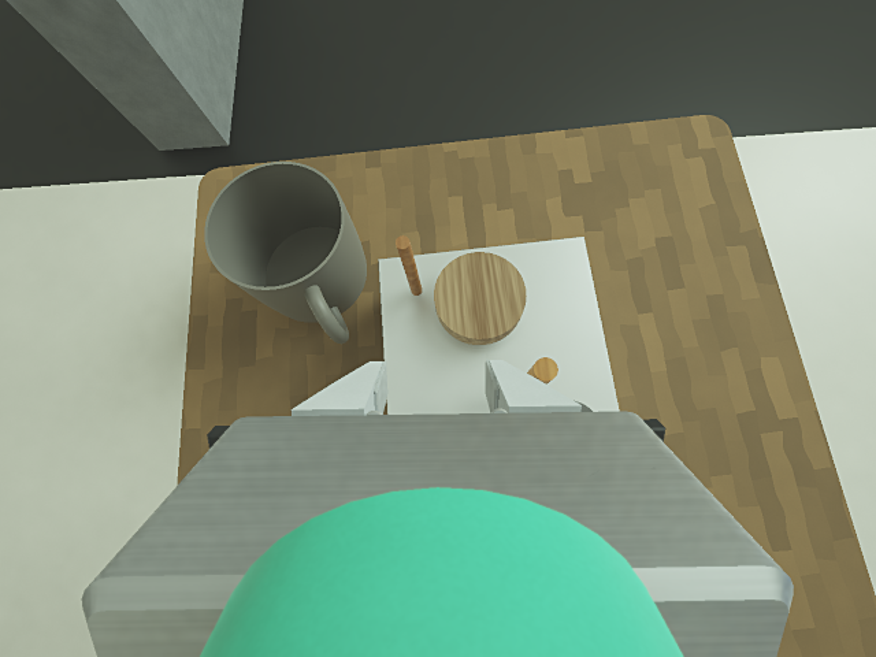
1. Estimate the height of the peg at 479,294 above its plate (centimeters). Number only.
1.5
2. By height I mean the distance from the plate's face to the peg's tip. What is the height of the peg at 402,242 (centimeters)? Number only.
6.6
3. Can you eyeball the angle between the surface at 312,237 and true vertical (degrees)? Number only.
90
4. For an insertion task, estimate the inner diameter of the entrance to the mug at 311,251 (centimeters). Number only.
8.4
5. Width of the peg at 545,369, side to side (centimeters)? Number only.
1.1
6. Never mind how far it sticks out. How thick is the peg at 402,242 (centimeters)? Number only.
0.7
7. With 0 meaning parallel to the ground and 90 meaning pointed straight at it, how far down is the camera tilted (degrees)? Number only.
74
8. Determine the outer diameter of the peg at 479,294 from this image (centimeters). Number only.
5.3
